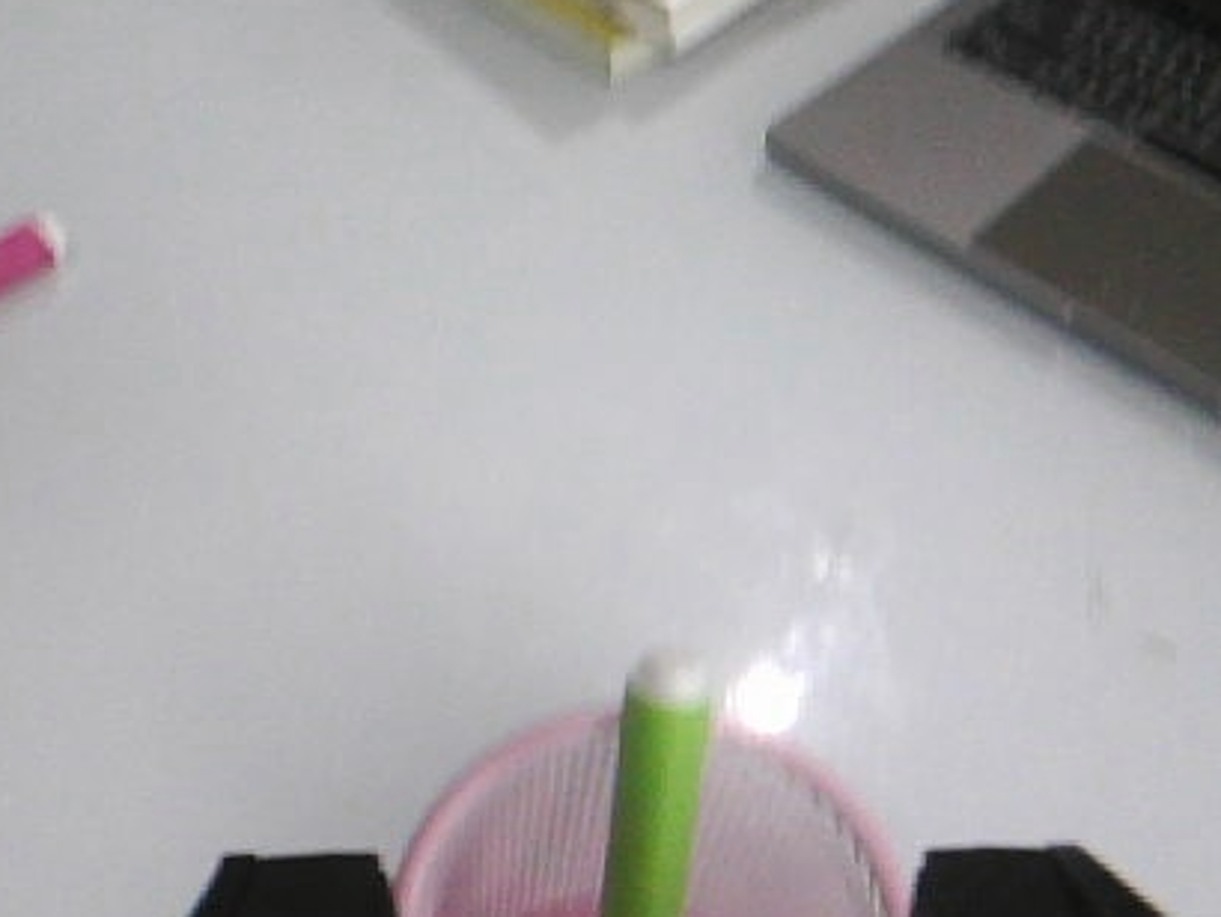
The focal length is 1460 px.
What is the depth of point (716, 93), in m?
0.530
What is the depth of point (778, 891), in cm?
28.4
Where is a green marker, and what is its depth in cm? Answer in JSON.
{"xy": [665, 707], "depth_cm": 25.4}
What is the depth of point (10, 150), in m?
0.481
